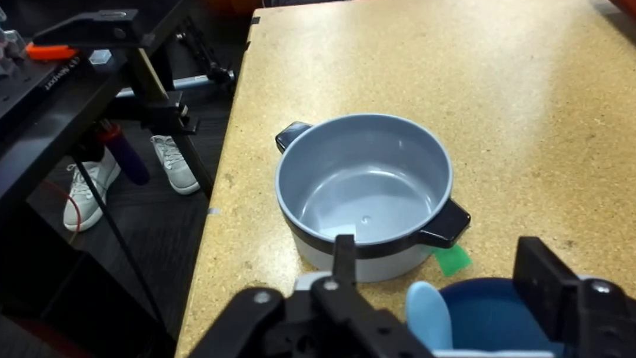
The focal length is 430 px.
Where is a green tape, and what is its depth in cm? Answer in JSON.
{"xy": [452, 258], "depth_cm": 31.9}
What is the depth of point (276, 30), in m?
0.55
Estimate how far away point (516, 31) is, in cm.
50.9
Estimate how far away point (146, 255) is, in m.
1.19
